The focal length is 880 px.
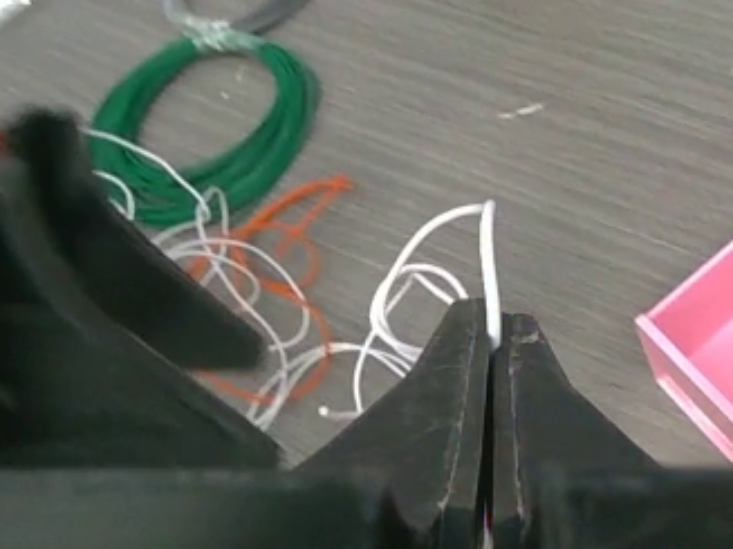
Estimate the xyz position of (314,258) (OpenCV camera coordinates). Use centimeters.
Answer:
(-2.6, -0.9, 47.4)

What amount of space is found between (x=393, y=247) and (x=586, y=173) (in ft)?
0.348

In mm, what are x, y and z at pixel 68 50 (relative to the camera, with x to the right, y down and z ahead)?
(-197, -151, 617)

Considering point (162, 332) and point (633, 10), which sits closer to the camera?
point (162, 332)

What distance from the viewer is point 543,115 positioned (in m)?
0.457

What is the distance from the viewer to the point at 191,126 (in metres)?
0.545

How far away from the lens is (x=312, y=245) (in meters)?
0.478

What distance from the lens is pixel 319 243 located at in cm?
47.7

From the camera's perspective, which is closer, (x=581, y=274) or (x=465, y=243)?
(x=581, y=274)

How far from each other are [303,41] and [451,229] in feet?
0.565

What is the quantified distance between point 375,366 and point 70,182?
6.78 inches

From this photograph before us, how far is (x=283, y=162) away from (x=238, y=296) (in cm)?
8.0

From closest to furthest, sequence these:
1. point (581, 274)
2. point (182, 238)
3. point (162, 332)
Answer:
point (162, 332) → point (581, 274) → point (182, 238)

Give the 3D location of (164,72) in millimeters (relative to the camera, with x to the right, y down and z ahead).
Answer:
(-123, -126, 563)

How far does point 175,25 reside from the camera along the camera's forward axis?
58.8 cm

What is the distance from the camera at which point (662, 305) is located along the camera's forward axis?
0.318 m

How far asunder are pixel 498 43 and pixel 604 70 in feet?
0.215

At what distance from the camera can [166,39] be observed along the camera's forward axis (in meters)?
0.587

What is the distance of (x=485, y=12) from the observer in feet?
1.642

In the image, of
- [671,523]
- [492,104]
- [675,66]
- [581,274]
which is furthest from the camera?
[492,104]

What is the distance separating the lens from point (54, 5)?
0.645m

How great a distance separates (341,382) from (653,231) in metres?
0.168

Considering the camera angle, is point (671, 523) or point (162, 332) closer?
point (671, 523)
